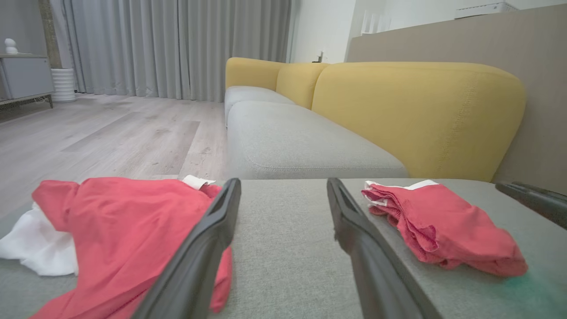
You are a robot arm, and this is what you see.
At what distance from the camera does the surface at column 253, row 99 appear in inches?
63.1 inches
At what distance from the camera does the surface at column 263, row 74 appear in inches?
102.6 inches
At what distance from the camera does the surface at column 292, row 71 appear in inches?
81.4 inches
At what distance from the camera does the surface at column 438, row 273 appear in inches?
9.3 inches
